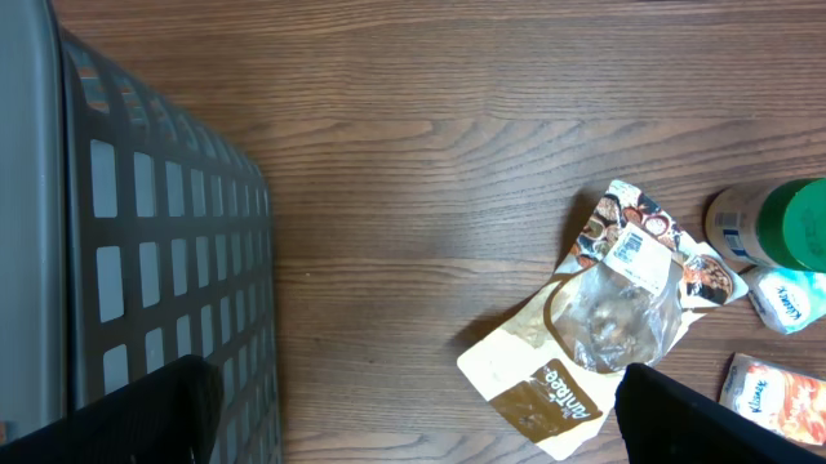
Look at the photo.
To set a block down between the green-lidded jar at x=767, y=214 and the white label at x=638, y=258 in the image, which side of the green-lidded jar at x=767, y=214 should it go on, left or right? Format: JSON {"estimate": "left"}
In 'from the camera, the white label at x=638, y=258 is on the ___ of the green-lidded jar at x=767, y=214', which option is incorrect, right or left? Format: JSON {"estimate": "right"}
